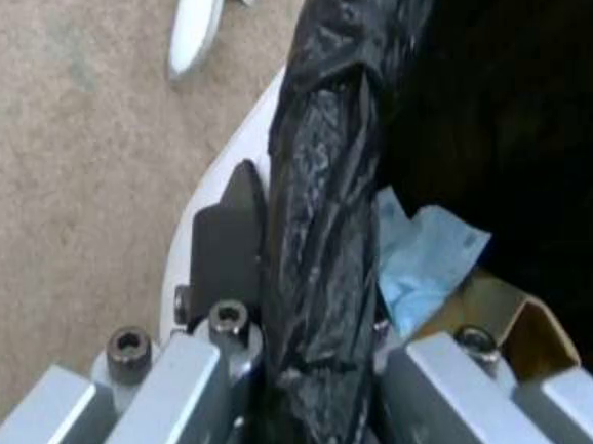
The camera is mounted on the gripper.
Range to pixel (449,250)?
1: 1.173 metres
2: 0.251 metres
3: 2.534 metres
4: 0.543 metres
2
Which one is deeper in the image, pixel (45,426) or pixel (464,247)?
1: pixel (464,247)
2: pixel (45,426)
1
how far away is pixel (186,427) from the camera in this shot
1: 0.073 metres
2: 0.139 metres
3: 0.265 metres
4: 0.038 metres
1
